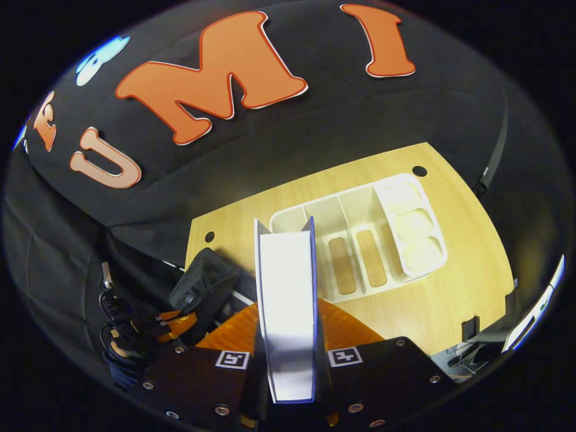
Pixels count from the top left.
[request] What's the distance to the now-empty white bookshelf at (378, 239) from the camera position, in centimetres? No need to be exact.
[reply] around 49 cm
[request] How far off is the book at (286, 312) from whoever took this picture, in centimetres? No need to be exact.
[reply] around 10 cm
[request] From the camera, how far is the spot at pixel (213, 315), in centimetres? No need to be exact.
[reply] around 45 cm
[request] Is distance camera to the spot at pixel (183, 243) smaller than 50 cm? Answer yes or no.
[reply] no
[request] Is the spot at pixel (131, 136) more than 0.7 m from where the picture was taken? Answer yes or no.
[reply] no
